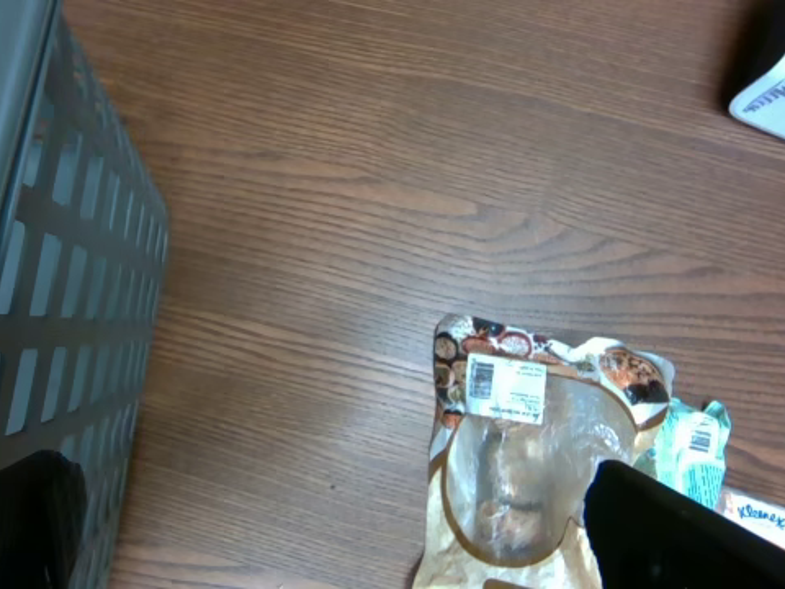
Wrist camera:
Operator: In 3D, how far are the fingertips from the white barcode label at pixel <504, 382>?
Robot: 270 millimetres, roughly.
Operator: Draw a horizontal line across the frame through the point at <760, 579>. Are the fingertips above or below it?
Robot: The fingertips appear above the point at <760, 579> in the frame.
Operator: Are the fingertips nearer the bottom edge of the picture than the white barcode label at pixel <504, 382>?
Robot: Yes.
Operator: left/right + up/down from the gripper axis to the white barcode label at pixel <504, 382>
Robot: Shift 111 millimetres to the right and 127 millimetres down.
